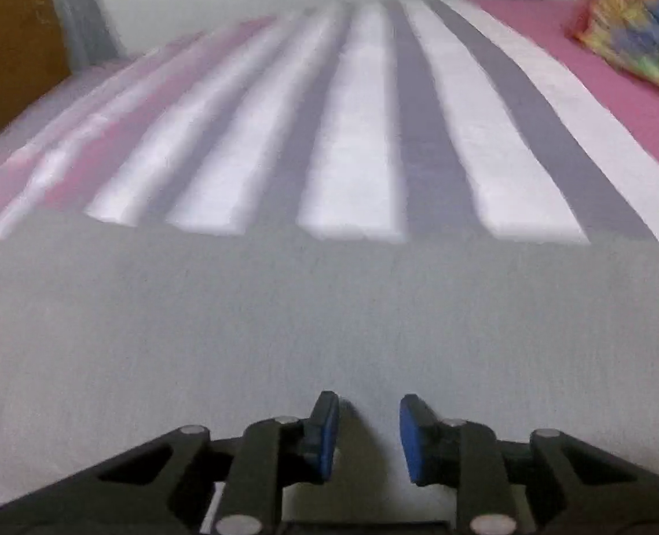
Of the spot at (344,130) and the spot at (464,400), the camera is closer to the spot at (464,400).
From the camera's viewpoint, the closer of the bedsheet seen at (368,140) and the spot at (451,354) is the spot at (451,354).
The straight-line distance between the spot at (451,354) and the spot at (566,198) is 0.13 m.
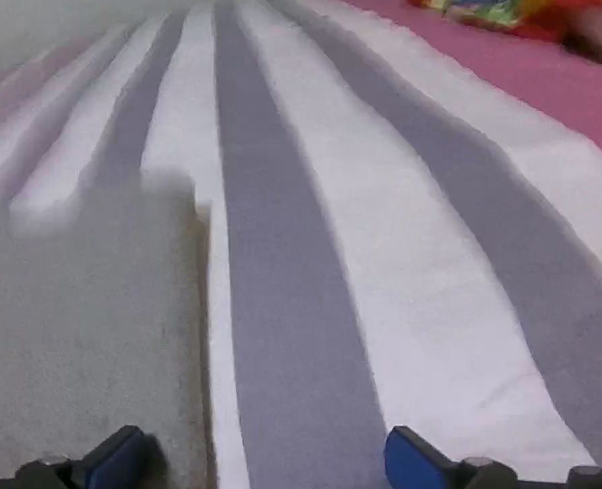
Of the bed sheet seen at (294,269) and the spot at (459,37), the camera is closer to the bed sheet seen at (294,269).
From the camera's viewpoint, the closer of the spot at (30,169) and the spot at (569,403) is the spot at (569,403).
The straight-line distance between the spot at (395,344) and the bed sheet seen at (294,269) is 0.06 m.
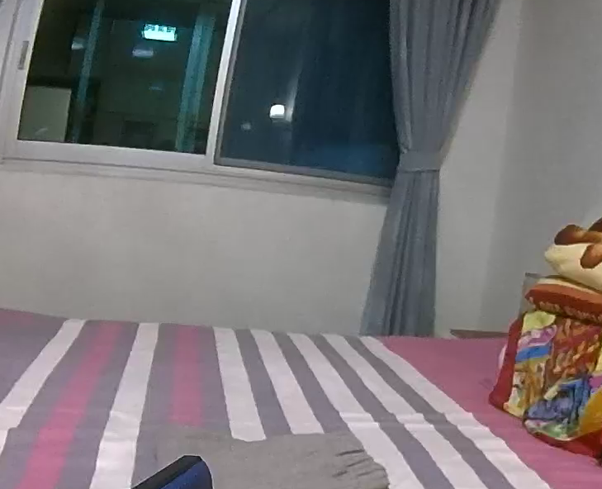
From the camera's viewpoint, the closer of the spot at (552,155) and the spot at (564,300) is the spot at (564,300).
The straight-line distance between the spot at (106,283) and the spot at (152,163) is 0.48 m.
